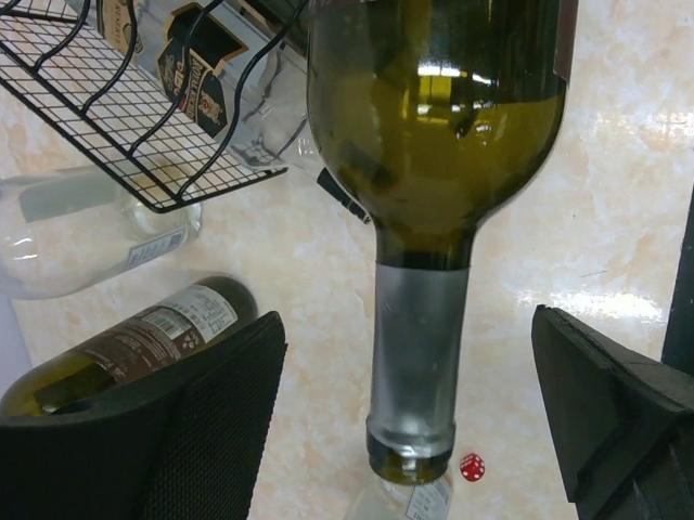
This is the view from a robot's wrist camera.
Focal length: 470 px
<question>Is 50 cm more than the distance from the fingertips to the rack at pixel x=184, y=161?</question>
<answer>Yes.</answer>
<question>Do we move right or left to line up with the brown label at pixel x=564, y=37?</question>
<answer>Right.</answer>
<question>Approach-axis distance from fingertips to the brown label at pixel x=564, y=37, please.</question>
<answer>About 1.4 in.</answer>
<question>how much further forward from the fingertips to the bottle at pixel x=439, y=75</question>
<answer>About 0.7 in.</answer>
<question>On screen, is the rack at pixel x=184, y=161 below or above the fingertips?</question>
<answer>Above.</answer>
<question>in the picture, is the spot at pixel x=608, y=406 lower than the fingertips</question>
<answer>Yes.</answer>
